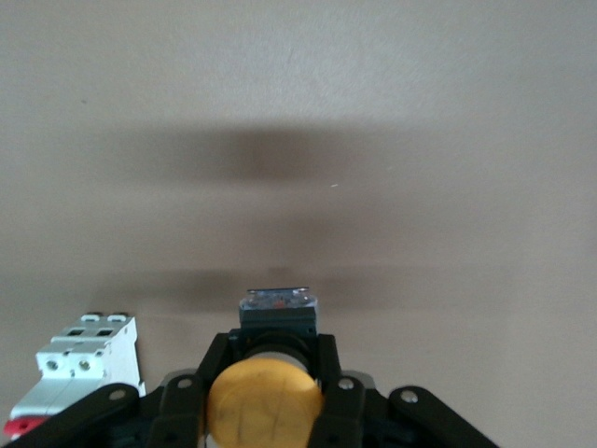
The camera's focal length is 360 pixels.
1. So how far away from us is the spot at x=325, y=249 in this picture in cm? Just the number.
22.0
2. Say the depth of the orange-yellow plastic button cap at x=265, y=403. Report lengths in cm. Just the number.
11.1
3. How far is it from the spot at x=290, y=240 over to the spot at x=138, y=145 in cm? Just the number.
10.2
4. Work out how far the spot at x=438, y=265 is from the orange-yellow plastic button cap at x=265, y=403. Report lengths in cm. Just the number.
15.2
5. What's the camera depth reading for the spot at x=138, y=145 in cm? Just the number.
20.2
